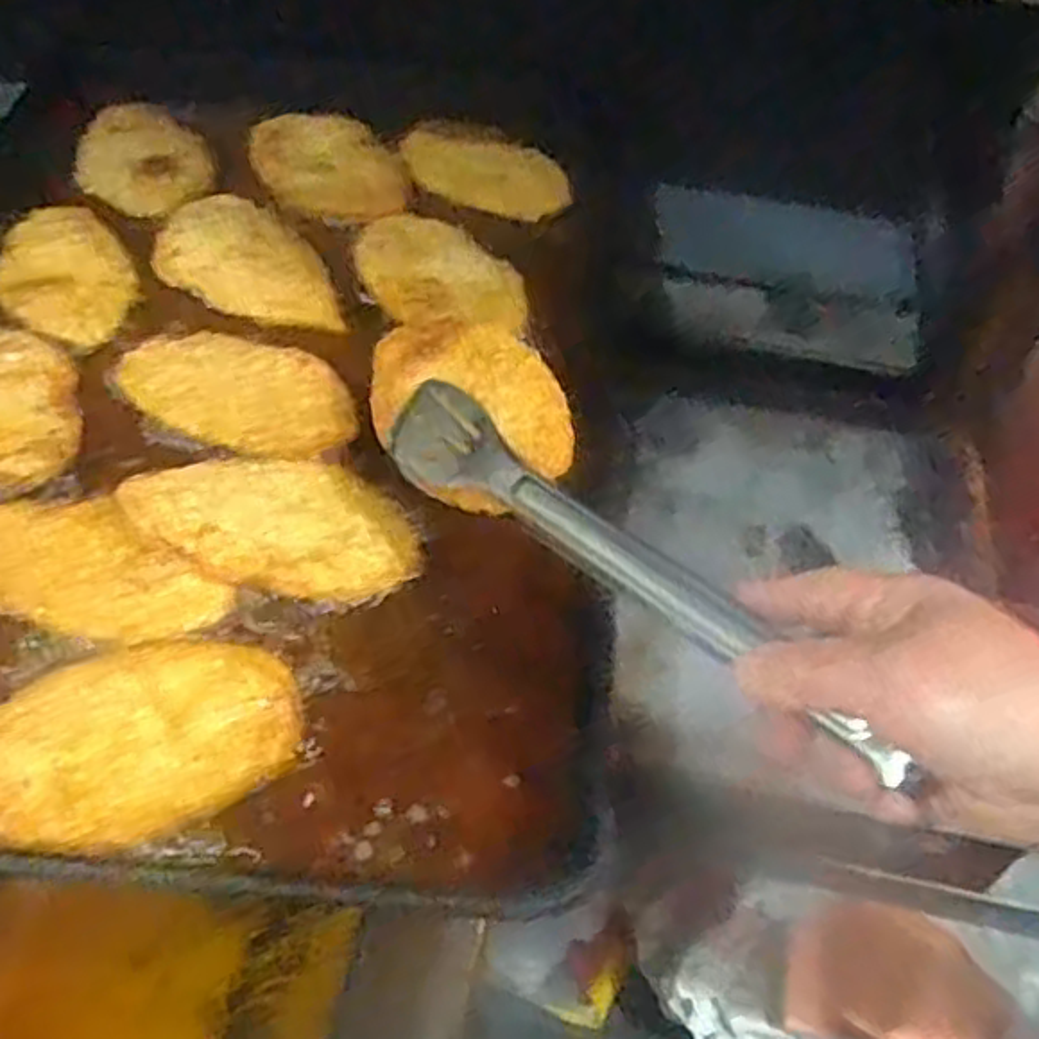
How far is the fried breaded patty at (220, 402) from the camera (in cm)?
55.7
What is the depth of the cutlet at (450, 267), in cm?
62.7
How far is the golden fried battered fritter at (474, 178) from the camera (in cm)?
70.8
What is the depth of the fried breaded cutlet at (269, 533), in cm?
49.4
